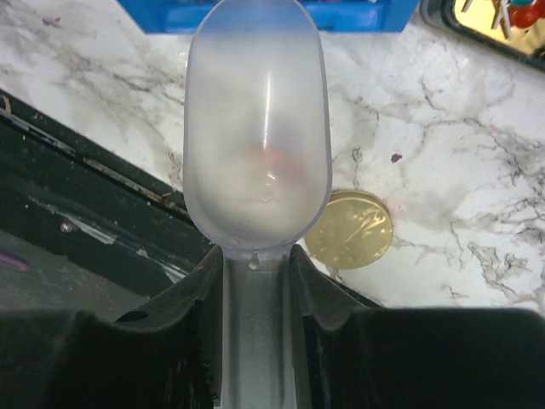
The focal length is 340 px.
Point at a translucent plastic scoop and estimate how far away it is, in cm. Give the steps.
Position in the image: (258, 152)
Opposite edges: (186, 204), (324, 204)
Apparent span = 324 - 186 = 138 px
True span ≈ 5.3 cm
Depth = focal length × true span / apparent span = 340 × 5.3 / 138 = 13.1 cm
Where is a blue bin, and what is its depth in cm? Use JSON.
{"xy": [156, 16], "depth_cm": 18.6}
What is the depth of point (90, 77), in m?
0.270
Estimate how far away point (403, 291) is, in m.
0.360
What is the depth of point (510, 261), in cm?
32.9
